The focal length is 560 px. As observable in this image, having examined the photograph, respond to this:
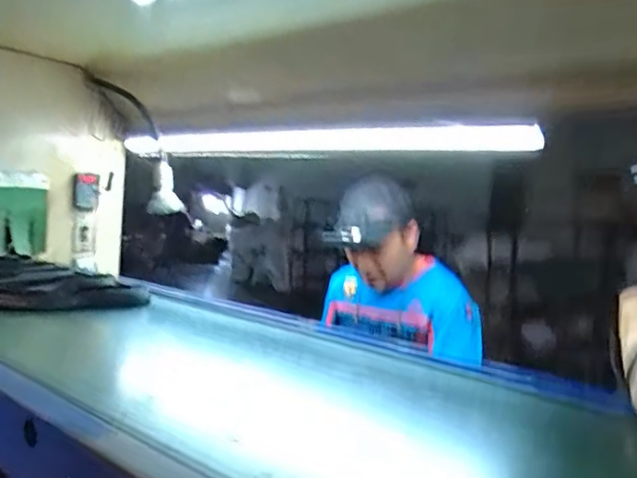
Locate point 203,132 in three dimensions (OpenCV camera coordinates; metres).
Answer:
(-0.287, -0.265, 1.392)

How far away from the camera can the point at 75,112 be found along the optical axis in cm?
156.0

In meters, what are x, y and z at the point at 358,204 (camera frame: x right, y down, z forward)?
(0.093, -0.081, 1.318)

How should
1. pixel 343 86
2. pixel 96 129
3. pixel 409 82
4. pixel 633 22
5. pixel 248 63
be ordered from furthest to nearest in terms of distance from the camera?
1. pixel 96 129
2. pixel 248 63
3. pixel 343 86
4. pixel 409 82
5. pixel 633 22

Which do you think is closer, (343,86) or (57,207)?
(343,86)

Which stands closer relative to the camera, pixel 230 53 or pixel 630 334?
pixel 630 334

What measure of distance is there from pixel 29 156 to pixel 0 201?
0.885ft

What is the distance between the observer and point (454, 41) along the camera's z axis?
2.943ft

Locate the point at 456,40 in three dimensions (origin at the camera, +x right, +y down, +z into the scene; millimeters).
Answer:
(222, -319, 900)

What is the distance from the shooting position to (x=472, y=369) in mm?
737

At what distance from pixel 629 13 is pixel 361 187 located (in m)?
0.698

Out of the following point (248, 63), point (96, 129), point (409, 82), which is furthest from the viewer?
point (96, 129)

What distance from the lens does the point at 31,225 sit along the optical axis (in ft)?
4.633

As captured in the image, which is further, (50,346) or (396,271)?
(396,271)

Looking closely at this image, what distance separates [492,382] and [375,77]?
0.608 meters

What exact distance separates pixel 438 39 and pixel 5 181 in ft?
3.633

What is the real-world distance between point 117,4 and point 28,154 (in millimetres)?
501

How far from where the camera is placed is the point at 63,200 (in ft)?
5.281

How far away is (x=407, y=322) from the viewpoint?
1381 millimetres

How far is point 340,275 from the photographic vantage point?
4.929 ft

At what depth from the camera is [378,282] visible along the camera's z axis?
1411 mm

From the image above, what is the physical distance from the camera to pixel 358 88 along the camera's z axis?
44.13 inches

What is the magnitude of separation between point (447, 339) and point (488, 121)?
0.580m
